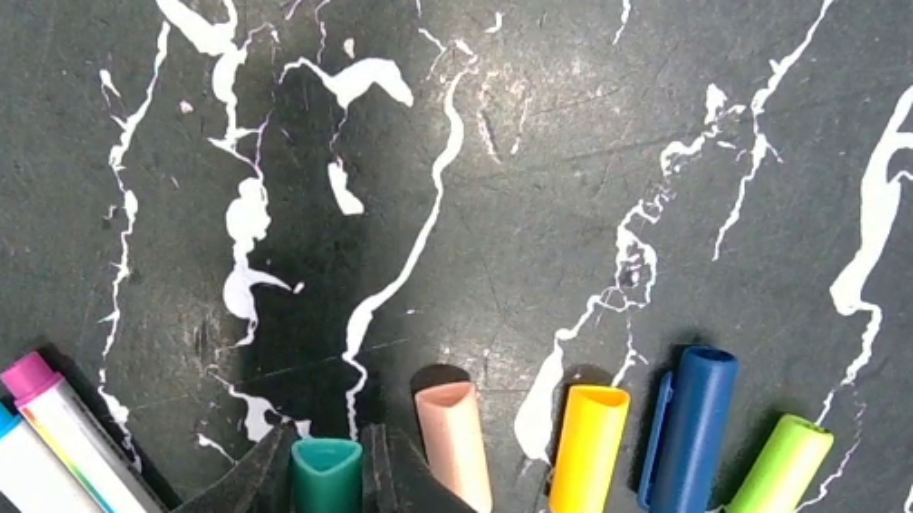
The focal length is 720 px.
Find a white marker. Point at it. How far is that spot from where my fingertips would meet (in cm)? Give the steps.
Where the fingertips would meet: pixel (330, 437), depth ≈ 14.9 cm
White marker: pixel (8, 450), depth ≈ 14.6 cm
Forward = object depth − fingertip depth = 14.6 − 14.9 = -0.3 cm
Right of the fingertips ≈ -6.6 cm
Down from the fingertips ≈ 0.3 cm
Total distance = √(forward² + right² + down²) = √((-0.3)² + (-6.6)² + 0.3²) = 6.6 cm
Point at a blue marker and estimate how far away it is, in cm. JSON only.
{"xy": [683, 450], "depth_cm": 15.2}
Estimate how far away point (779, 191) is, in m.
0.142
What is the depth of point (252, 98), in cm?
13.3
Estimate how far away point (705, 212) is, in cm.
14.3
